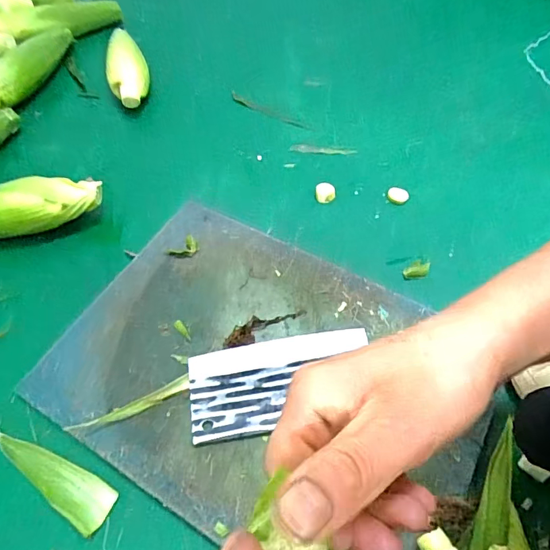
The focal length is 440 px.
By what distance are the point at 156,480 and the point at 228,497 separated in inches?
2.78

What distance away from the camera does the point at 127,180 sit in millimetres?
672

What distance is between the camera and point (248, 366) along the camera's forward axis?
1.514 ft

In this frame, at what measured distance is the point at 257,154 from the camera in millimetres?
670

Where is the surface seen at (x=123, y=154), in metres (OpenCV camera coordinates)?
(-0.240, -0.191, 0.700)

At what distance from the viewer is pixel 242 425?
42.7 centimetres

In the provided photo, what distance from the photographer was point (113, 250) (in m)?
0.601

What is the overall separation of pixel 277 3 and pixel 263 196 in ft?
2.577

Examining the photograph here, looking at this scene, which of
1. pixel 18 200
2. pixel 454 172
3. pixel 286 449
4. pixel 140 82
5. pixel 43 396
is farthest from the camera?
pixel 140 82

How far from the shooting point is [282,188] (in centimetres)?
64.1

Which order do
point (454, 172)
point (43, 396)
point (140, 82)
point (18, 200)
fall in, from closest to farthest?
1. point (43, 396)
2. point (18, 200)
3. point (454, 172)
4. point (140, 82)

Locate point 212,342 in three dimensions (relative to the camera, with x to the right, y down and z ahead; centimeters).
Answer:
(-7.0, 7.5, 48.8)

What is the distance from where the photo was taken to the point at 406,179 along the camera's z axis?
63.3cm

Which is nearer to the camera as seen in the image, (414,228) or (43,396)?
(43,396)

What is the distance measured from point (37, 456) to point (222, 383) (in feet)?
0.641

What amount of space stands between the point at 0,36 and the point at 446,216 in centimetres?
84.8

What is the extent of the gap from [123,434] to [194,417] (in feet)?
0.236

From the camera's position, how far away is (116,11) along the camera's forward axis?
2.939 ft

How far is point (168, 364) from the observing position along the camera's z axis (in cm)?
47.4

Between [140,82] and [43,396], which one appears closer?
[43,396]

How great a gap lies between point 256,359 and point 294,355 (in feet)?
0.132

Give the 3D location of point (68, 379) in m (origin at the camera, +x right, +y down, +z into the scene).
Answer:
(-0.221, 0.112, 0.472)
